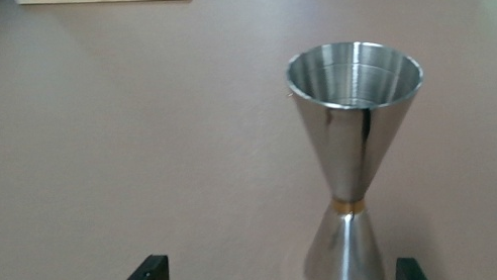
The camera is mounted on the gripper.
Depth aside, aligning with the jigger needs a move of 3 cm to the right and 4 cm up.
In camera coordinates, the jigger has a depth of 15 cm.
